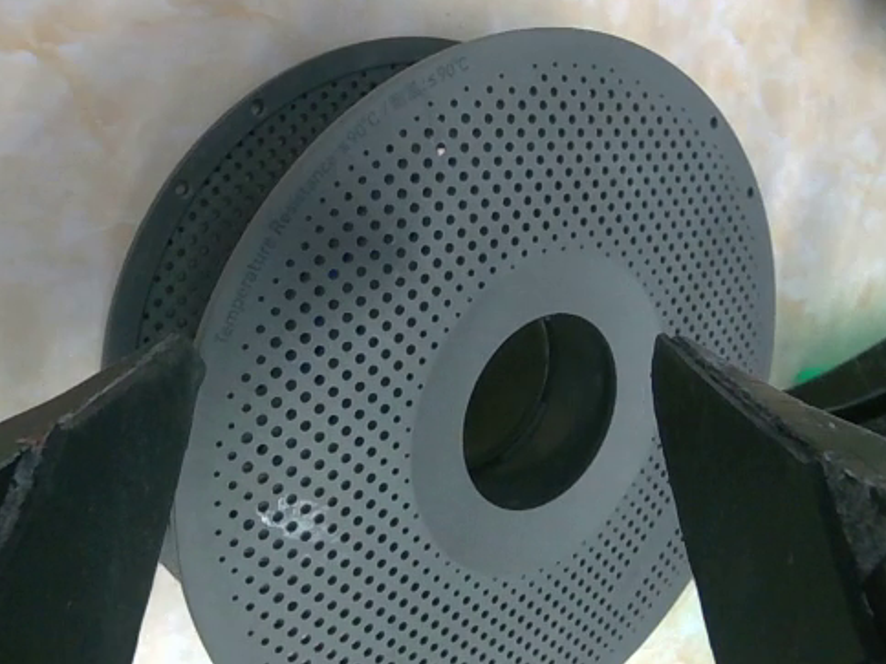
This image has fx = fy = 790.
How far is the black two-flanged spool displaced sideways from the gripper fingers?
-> 0.8 centimetres to the right
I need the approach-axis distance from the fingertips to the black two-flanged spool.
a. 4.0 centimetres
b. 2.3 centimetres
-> a
